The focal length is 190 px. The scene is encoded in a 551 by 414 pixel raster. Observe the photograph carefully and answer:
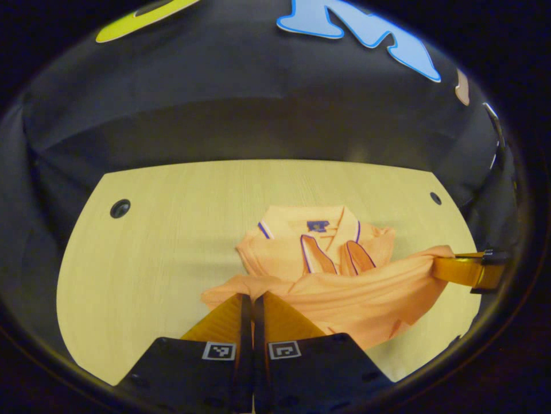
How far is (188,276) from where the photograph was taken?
0.788ft

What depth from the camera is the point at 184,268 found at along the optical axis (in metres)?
0.248

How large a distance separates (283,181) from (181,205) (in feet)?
0.745

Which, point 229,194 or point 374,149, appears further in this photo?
point 374,149

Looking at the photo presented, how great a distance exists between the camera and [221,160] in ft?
1.420

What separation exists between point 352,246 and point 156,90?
49.3 cm

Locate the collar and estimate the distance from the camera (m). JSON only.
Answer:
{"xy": [311, 227], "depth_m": 0.326}

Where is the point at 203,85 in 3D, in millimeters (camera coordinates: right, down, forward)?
(-122, -256, 244)

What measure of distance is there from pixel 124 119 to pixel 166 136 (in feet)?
0.396

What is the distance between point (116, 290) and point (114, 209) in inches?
8.60

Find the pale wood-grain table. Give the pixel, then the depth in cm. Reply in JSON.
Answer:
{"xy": [159, 242], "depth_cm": 27.3}

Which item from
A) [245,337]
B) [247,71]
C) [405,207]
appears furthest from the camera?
[405,207]

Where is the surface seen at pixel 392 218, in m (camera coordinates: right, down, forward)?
(0.277, 0.028, 0.362)

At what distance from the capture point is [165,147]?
34.0 cm

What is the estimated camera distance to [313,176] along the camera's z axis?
422 mm

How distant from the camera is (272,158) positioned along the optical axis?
0.438 m

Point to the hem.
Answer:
(441, 263)

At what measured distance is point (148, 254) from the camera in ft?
0.835

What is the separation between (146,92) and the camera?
0.223 metres

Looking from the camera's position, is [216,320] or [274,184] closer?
[216,320]
